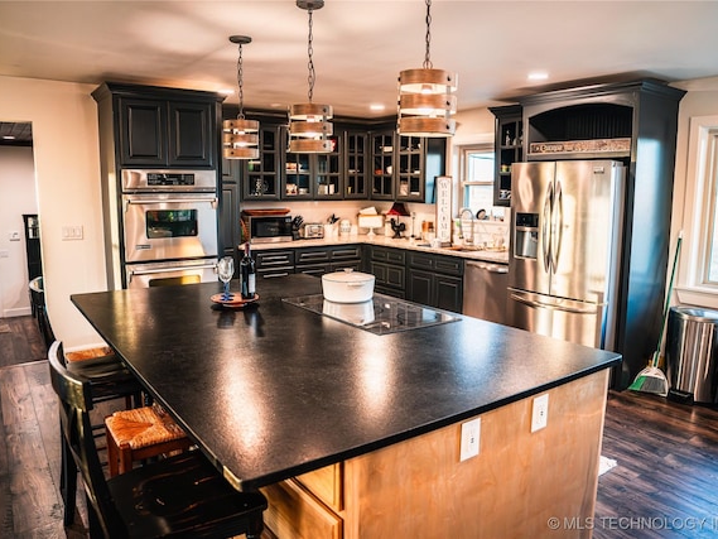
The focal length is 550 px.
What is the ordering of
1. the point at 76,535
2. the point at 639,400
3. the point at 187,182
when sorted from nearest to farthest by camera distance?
1. the point at 76,535
2. the point at 639,400
3. the point at 187,182

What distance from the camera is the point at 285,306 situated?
304cm

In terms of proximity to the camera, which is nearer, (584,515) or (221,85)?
(584,515)

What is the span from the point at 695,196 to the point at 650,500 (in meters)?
2.64

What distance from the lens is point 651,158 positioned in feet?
13.9

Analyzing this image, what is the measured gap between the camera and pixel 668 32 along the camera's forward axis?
3032mm

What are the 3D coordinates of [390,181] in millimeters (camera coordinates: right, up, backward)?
(393, 1096, -6867)

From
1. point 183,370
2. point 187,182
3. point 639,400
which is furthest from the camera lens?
point 187,182

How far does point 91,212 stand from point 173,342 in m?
3.35

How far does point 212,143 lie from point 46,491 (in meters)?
3.11

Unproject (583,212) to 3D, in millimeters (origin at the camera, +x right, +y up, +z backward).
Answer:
(1743, 440, -4249)

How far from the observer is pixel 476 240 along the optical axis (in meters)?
6.21

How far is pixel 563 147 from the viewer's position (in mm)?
4640

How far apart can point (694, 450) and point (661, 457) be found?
0.92ft

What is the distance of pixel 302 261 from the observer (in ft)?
20.7

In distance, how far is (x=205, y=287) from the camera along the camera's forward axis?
144 inches

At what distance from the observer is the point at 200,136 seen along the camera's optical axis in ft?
16.2

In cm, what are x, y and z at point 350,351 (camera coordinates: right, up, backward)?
(-3, -32, -219)

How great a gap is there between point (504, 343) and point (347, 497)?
3.56 ft

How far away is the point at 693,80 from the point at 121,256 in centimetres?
486

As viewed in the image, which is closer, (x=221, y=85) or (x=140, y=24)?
(x=140, y=24)

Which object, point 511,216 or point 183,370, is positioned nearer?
point 183,370

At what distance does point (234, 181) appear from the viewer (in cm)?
596
